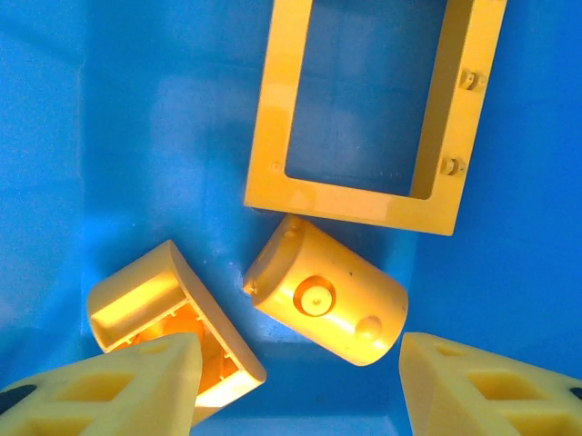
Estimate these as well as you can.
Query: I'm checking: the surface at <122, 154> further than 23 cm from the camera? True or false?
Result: False.
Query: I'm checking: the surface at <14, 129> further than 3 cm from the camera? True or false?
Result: True.
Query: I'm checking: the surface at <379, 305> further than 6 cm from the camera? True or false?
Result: True.
